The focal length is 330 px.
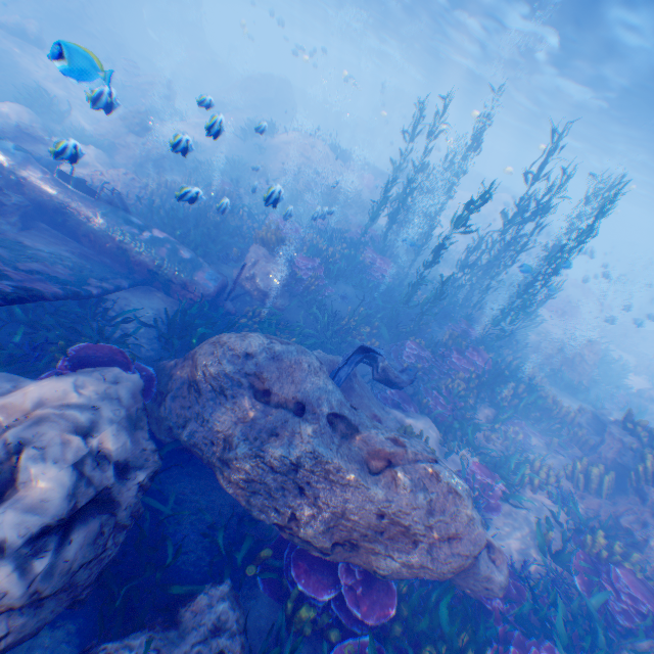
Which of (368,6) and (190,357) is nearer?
(190,357)

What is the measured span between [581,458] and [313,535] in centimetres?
858

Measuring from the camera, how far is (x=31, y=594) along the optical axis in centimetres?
301

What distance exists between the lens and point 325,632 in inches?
197

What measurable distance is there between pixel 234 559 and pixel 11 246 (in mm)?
7681

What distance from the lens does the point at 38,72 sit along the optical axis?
15.5 meters

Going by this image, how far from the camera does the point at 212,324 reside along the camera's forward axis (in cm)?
847

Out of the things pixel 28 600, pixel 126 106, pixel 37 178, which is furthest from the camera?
pixel 126 106

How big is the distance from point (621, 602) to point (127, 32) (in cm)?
4722

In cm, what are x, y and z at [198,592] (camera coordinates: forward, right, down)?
(444, -174, 360)

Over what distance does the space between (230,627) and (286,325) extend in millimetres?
7492

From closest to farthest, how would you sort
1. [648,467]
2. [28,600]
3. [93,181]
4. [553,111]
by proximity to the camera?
[28,600]
[648,467]
[93,181]
[553,111]

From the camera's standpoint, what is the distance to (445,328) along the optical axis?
14383 mm

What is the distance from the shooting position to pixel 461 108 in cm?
4650

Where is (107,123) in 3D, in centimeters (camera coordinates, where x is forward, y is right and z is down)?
(1520, -1019, -947)

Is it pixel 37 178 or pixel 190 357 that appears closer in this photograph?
pixel 190 357

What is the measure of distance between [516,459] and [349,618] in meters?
6.37

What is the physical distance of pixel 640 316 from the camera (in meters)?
48.6

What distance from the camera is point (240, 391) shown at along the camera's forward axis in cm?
582

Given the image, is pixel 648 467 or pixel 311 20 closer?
pixel 648 467

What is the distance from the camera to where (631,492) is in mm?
7957

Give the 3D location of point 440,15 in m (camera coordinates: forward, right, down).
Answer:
(20.27, 7.06, -19.28)

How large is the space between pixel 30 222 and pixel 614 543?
51.2 ft
